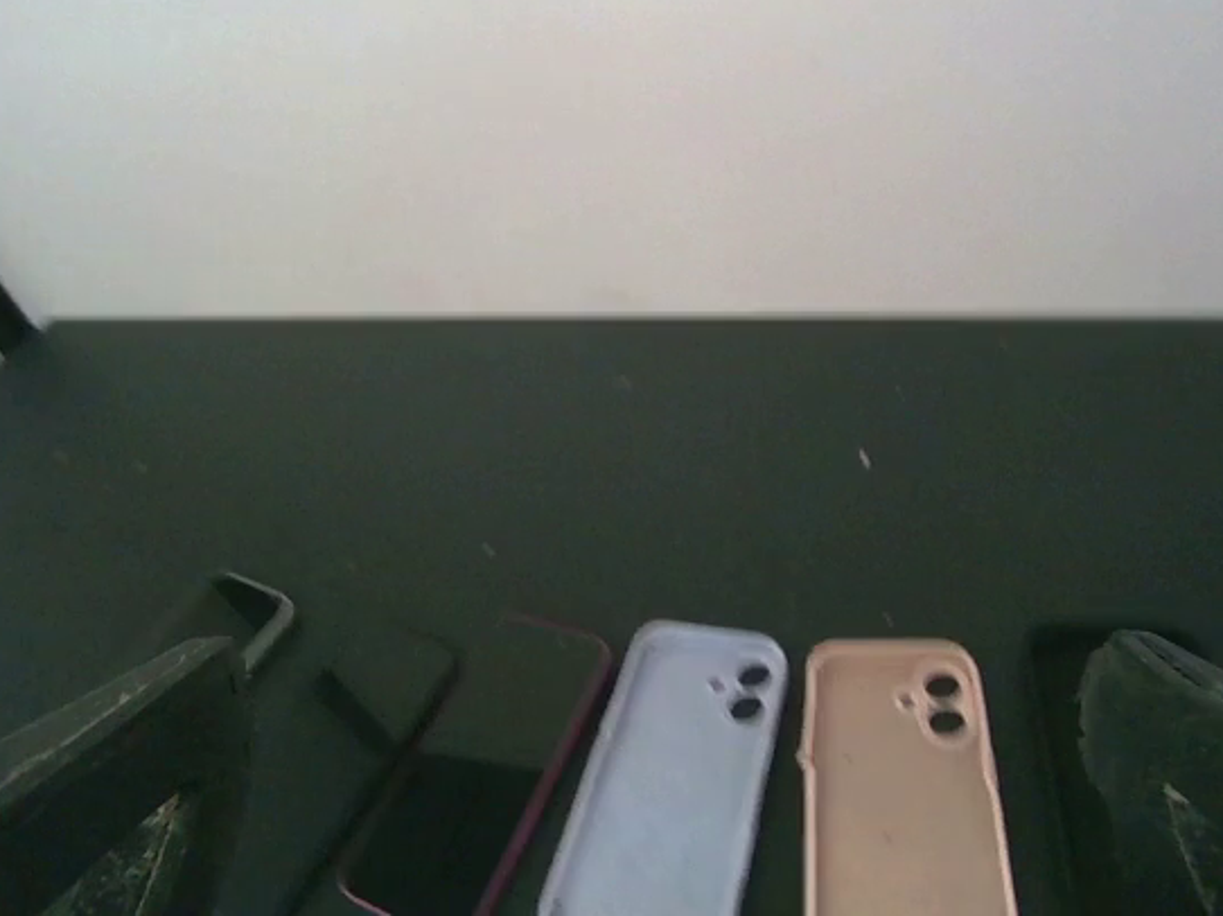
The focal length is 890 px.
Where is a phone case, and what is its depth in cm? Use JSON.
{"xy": [660, 835], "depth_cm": 37.3}
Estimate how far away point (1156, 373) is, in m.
0.526
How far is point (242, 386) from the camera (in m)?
0.704
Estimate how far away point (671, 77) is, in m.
0.548
